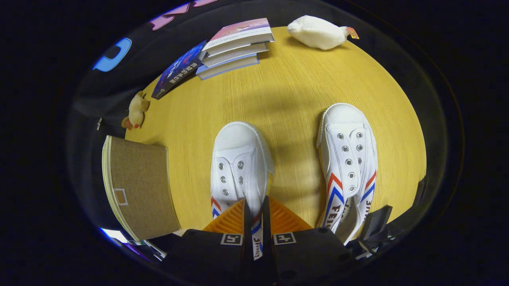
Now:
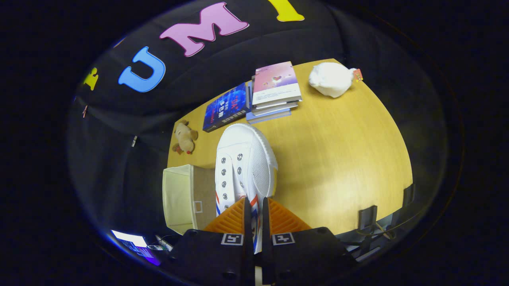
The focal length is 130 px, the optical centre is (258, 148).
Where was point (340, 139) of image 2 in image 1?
[335, 95]
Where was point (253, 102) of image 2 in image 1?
[204, 49]
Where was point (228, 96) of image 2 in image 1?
[184, 56]
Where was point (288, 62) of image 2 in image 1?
[264, 18]
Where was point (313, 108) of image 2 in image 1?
[294, 58]
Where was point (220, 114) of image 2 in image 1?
[169, 74]
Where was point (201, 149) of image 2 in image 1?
[149, 121]
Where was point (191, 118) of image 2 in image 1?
[148, 89]
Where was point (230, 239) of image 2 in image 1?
on the gripper
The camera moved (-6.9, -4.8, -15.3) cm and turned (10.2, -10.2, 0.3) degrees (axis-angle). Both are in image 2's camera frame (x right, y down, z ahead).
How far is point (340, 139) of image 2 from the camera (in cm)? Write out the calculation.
Match in image 1: (335, 95)
Lens distortion: too large to triangulate
Depth ≈ 32.7 cm
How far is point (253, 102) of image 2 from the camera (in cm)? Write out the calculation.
Match in image 1: (204, 49)
Lens distortion: too large to triangulate
Depth ≈ 40.5 cm
